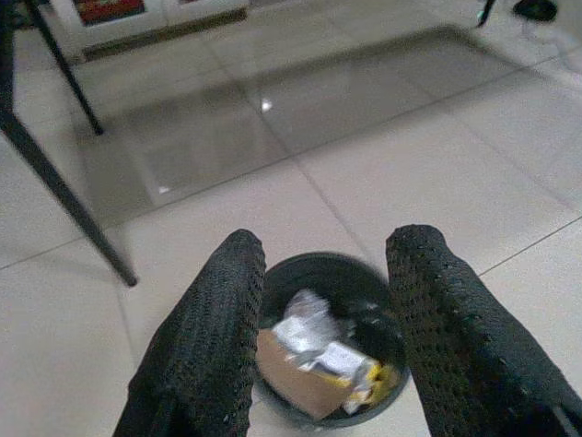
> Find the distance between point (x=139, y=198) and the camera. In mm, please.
958 mm.
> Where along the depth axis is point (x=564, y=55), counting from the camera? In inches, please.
50.9 in.
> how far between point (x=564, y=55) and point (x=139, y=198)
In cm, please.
147.4 cm.
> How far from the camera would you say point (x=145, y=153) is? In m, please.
1.050 m.
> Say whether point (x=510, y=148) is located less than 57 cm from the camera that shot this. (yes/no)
No.
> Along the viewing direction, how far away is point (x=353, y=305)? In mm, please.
683 mm.
